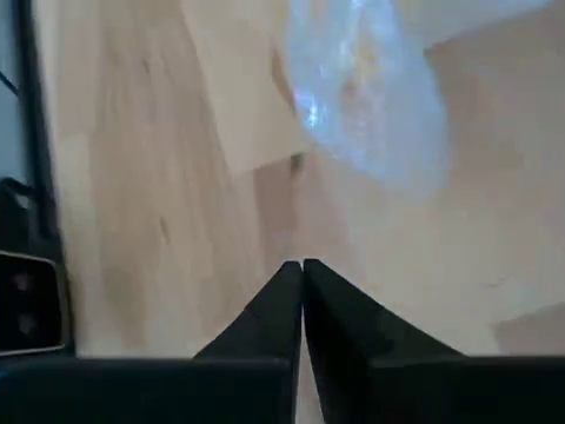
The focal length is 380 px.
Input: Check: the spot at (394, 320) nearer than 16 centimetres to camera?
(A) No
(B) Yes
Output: B
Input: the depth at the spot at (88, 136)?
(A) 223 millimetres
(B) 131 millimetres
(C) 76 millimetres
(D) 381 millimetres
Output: A
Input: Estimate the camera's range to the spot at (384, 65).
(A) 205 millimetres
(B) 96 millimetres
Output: A
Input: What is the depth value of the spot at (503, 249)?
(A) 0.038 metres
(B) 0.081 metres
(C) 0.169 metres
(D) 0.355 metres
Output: C
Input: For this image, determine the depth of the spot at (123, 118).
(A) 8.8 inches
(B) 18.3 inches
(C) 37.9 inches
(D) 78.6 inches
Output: A
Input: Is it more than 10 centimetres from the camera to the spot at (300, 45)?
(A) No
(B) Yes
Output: B
